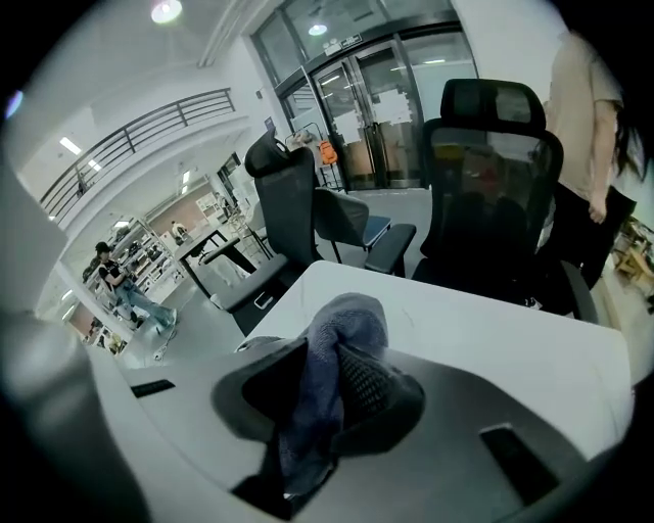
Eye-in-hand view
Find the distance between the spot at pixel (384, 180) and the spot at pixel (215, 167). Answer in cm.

Approx. 516.5 centimetres.

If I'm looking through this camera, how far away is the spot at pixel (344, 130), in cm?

Approx. 227.8 centimetres.

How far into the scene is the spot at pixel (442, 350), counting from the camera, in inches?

Approx. 5.8 inches.

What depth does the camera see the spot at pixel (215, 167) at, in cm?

Approx. 395.6 centimetres.

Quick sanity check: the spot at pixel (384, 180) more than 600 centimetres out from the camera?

No.

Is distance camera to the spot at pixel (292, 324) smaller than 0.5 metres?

Yes.

